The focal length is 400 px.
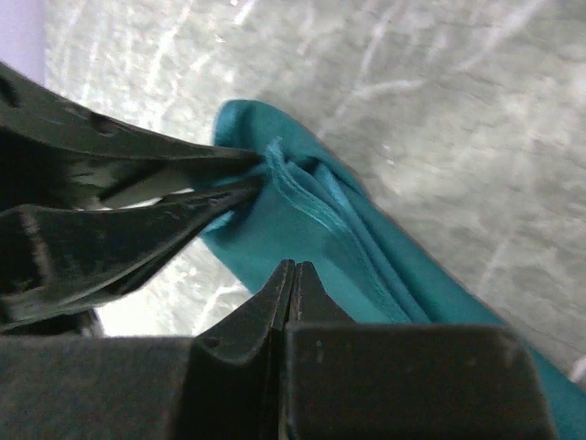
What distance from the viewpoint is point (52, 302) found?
94mm

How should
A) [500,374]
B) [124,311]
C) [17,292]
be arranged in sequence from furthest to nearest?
[124,311], [17,292], [500,374]

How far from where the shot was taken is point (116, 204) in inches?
6.40

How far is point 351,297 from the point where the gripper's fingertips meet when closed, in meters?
0.03

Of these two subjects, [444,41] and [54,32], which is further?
[54,32]

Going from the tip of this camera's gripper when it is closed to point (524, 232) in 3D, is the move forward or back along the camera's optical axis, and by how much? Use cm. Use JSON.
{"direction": "back", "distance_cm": 3.1}

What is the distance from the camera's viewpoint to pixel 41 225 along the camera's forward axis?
93 mm

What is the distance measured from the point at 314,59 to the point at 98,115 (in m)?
0.09

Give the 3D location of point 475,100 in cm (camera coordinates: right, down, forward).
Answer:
(5.8, -3.8, 12.3)

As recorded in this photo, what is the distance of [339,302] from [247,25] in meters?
0.14

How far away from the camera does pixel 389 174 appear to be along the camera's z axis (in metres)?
0.15

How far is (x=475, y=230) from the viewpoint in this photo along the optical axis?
12.9 centimetres

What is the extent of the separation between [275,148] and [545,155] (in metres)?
0.10

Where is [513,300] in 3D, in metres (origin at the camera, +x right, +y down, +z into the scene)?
(0.071, 0.026, 0.123)

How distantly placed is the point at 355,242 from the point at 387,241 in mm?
12

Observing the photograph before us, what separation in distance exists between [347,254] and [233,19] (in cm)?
13.2

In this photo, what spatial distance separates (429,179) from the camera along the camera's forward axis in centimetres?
13.8

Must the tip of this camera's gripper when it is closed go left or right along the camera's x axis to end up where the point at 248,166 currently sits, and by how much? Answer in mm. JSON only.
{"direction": "left", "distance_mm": 22}

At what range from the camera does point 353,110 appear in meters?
0.16

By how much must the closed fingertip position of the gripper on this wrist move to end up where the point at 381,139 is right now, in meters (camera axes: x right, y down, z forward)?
(0.032, -0.048, 0.000)

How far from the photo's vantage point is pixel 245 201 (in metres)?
0.18

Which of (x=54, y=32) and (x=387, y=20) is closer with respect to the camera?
(x=387, y=20)

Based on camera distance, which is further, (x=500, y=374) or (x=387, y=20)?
(x=387, y=20)

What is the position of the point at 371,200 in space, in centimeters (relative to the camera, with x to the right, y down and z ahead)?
(3.1, -0.8, 15.7)

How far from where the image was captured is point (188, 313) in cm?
28.2

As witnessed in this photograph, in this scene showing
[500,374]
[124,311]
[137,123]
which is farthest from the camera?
[124,311]

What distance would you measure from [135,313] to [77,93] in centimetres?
20.6
